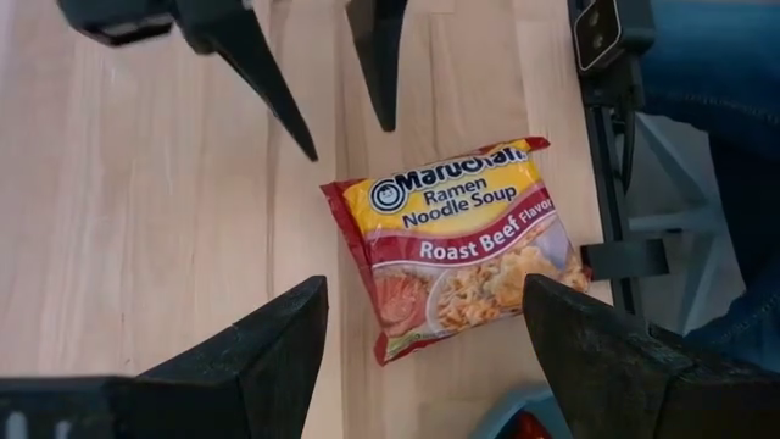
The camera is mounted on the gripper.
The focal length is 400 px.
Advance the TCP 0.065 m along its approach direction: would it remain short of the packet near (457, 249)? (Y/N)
Y

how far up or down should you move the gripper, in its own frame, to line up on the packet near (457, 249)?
down 0.036 m

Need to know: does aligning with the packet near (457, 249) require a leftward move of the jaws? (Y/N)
N

